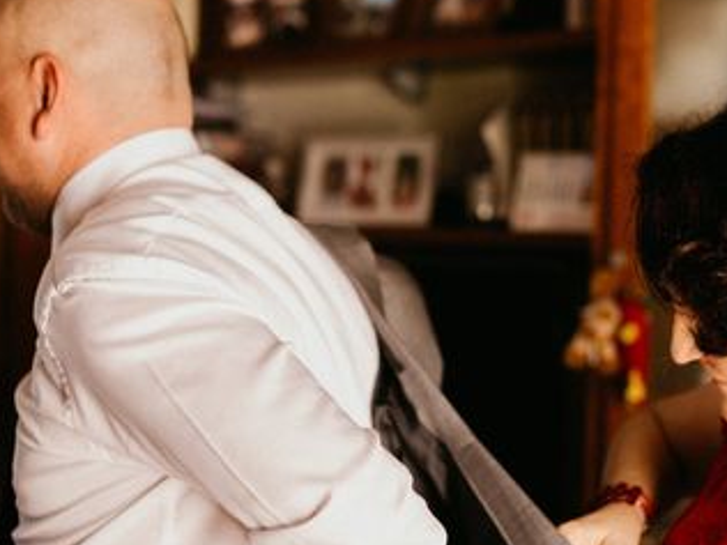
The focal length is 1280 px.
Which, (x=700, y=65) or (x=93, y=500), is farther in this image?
(x=700, y=65)

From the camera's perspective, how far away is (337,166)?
10.5 feet

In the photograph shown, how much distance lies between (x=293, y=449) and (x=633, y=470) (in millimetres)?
654

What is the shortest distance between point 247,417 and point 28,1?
2.07 ft

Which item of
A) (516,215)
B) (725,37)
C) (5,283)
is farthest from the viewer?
(5,283)

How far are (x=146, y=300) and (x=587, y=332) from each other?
1.31 meters

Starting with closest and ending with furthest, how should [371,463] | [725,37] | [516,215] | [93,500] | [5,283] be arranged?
[371,463] < [93,500] < [725,37] < [516,215] < [5,283]

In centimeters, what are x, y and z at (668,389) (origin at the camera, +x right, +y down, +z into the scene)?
(57, 22, 235)

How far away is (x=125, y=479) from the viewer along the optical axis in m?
1.34

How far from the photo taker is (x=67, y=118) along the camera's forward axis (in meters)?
1.50

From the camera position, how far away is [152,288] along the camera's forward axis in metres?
1.20

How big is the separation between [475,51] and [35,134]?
1.42 m

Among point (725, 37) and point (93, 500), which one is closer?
point (93, 500)

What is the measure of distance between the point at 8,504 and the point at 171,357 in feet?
1.68

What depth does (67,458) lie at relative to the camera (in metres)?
1.34

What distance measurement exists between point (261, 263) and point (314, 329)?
0.32ft

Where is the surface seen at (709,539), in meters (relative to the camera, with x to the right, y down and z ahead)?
(0.38, 0.29, 1.36)

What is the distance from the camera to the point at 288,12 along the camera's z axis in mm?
3297

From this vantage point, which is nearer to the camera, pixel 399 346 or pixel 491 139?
pixel 399 346

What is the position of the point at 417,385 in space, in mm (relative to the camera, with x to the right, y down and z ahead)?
(61, 127, 1440)

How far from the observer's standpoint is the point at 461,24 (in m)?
2.96

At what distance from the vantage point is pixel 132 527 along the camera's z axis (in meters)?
1.34

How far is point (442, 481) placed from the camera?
1415 millimetres
